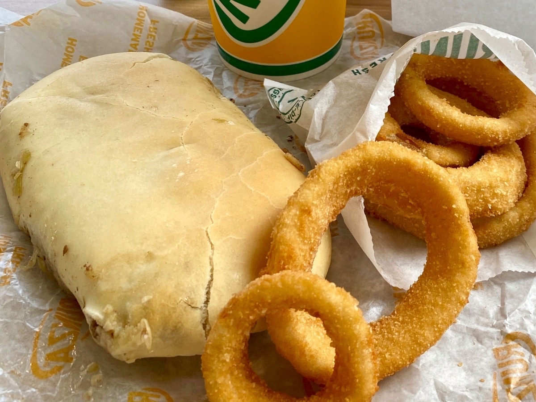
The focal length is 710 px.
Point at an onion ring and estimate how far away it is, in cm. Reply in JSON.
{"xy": [439, 236], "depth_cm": 27.1}
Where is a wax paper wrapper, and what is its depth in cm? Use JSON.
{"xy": [366, 116], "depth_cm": 29.4}
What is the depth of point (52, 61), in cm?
35.2
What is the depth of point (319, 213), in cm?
26.2
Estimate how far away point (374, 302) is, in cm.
29.0
